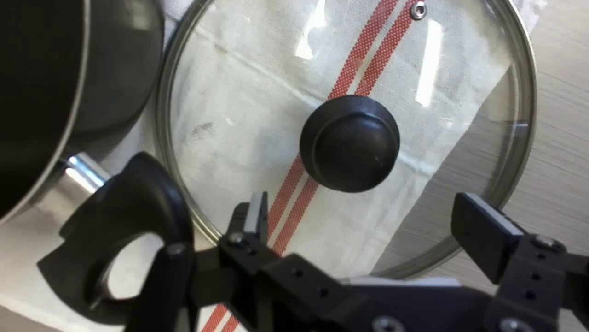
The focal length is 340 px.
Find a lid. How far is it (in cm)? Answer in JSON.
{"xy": [362, 159], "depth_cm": 18.5}
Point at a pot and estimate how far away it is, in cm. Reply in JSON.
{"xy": [83, 45], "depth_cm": 12.1}
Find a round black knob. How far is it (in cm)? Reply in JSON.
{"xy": [350, 141], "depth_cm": 18.2}
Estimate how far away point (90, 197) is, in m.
0.14
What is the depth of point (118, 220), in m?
0.14
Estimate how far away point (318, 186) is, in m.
0.26
